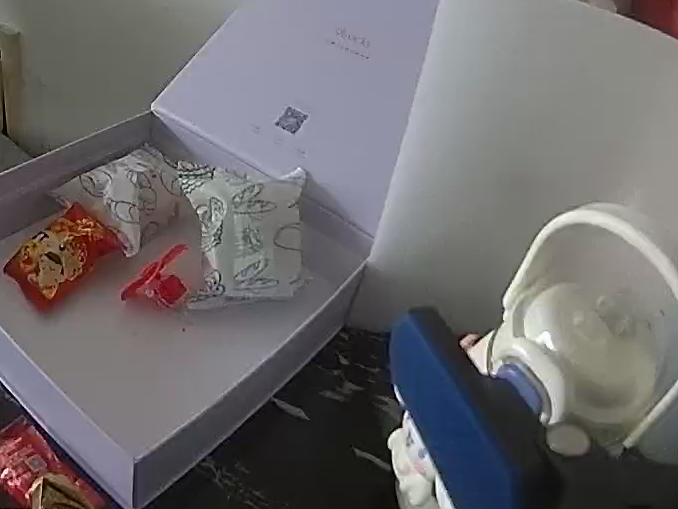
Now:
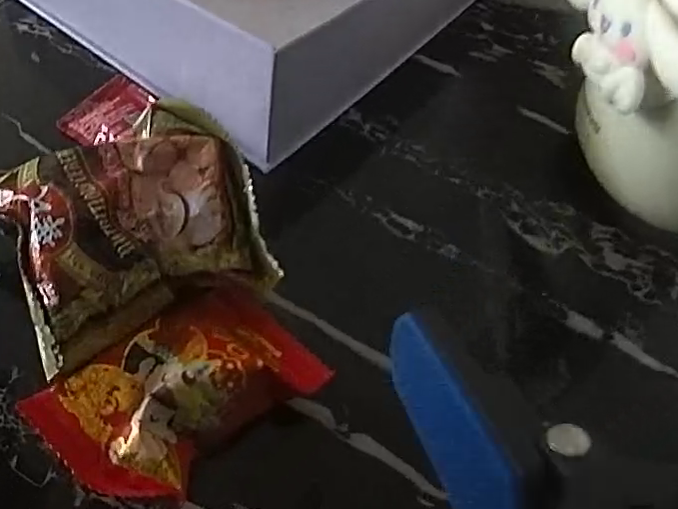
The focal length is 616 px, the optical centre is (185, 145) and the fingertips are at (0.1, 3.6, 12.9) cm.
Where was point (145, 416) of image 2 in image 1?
out of view
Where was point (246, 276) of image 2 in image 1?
out of view
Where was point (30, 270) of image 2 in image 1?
out of view
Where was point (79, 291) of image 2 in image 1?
out of view
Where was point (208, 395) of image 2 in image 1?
out of view
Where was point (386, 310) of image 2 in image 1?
out of view
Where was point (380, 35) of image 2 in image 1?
[239, 398]
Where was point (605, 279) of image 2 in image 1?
out of view
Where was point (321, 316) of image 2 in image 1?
out of view
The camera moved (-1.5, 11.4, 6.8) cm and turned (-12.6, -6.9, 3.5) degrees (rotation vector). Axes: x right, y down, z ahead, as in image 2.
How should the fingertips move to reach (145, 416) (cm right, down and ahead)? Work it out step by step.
In image 1: out of view, so can't triangulate
Depth by eye ≈ 14.9 cm
Right of the camera ≈ -1.1 cm
Down from the camera ≈ 7.0 cm
From the fingertips = (right, down, depth) - fingertips = (-1.1, 7.0, 14.9) - (0.1, 3.6, 12.9) = (-1.2, 3.4, 2.0) cm
Between the fingers? no
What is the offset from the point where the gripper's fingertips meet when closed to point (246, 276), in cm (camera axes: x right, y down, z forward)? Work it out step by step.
In image 1: out of view, so can't triangulate
Depth by eye ≈ 18.3 cm
Right of the camera = (x - centre x) · depth / focal length = (246 - 185) · 18.3 / 616 = 1.8 cm
Down from the camera = (y - centre y) · depth / focal length = (276 - 145) · 18.3 / 616 = 3.9 cm
From the fingertips = (right, down, depth) - fingertips = (1.8, 3.9, 18.3) - (0.1, 3.6, 12.9) = (1.7, 0.3, 5.4) cm
Between the fingers? no
